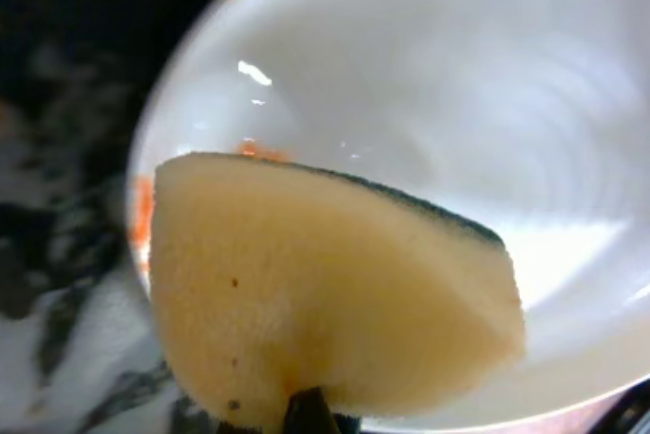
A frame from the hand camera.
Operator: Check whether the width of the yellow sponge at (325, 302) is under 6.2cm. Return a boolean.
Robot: true
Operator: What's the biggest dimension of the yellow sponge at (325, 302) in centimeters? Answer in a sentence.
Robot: I'd guess 5.7cm.
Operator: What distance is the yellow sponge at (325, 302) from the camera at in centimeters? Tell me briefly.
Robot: Close to 7.6cm.
